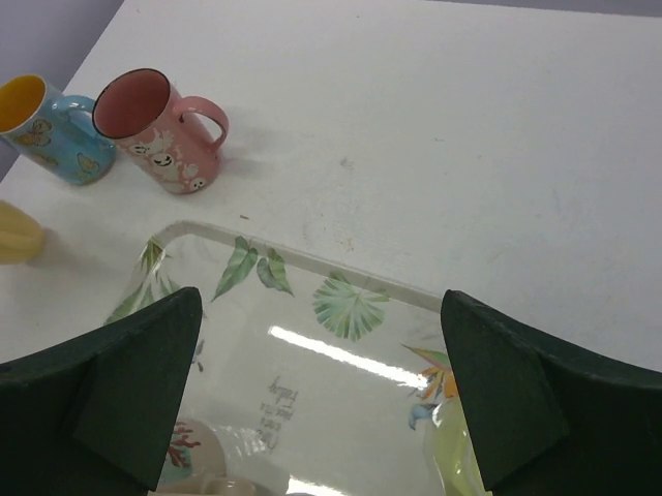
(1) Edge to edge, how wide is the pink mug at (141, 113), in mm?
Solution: About 91 mm
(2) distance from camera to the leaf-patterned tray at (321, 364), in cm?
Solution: About 37 cm
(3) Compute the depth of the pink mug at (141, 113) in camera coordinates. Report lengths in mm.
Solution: About 452 mm
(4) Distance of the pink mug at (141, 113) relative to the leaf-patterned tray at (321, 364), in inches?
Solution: About 13 in
